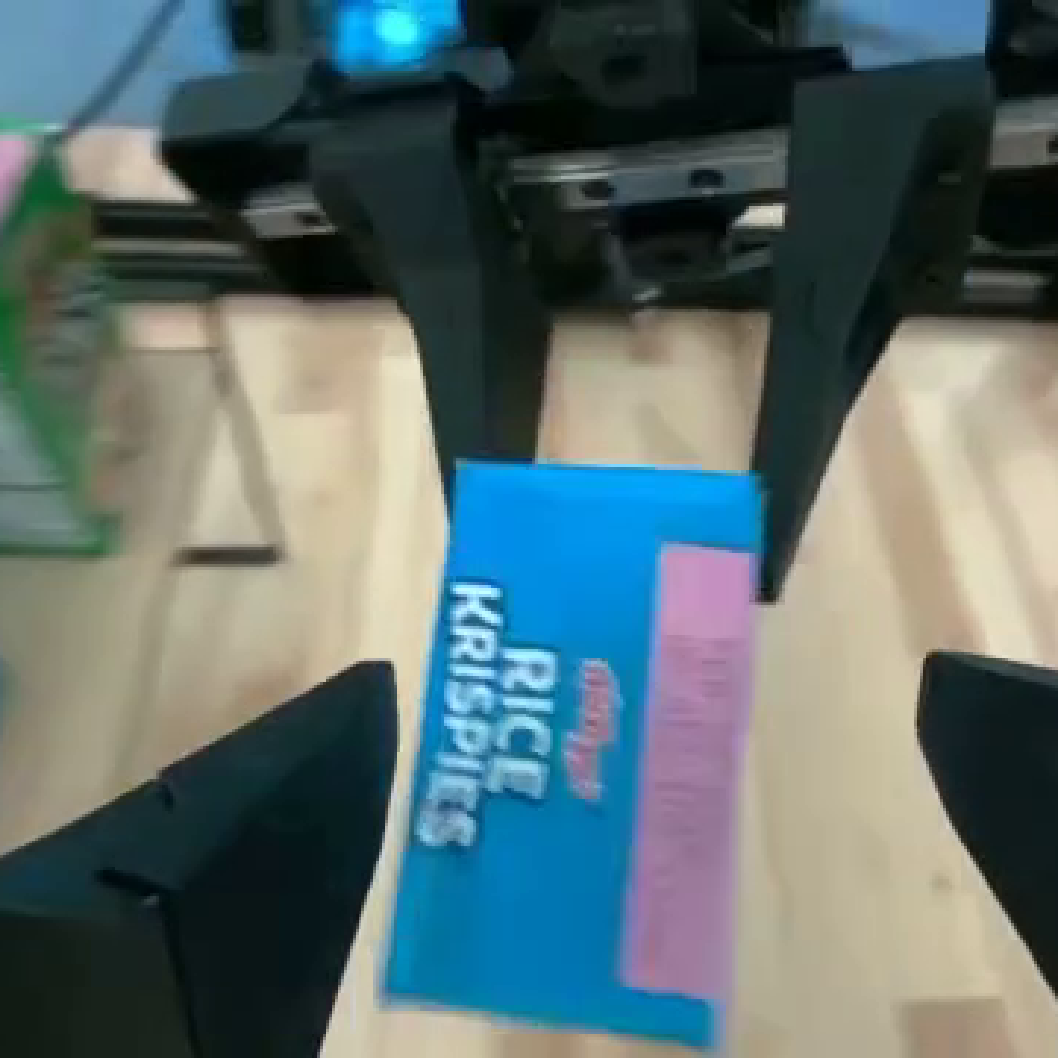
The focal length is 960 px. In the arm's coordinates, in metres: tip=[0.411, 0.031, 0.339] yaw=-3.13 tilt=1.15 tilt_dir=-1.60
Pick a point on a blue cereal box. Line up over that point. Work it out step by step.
Blue cereal box: pixel (571, 841)
Where the gripper would land: (658, 704)
Offset right in the picture: about -0.009 m
Offset up in the picture: about -0.014 m
Picture right, in the arm's axes = (cos(yaw), sin(yaw)) = (cos(-3.13), sin(-3.13)) = (-1.000, -0.012)
Picture up, in the arm's axes = (-sin(yaw), cos(yaw)) = (0.012, -1.000)
Move = offset right * picture right + offset up * picture up = -0.009 * (-1.000, -0.012) + (-0.014) * (0.012, -1.000) = (0.009, 0.014) m
Target = tip + move = (0.411, 0.031) + (0.009, 0.014) = (0.420, 0.045) m
Distance to move = sqrt(0.009^2 + 0.014^2) = 0.017 m
Lined up before the move (within 0.02 m)? 0.017 < 0.02, so yes
